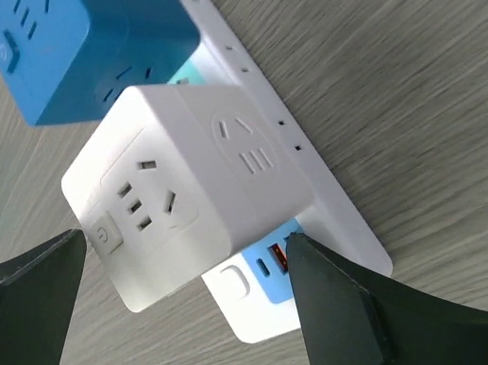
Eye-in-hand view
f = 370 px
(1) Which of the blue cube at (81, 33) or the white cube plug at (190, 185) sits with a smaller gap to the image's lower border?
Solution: the white cube plug
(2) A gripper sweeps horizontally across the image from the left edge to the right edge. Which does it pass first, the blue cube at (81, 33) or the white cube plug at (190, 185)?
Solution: the blue cube
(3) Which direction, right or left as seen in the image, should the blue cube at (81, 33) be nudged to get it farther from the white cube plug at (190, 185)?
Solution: left
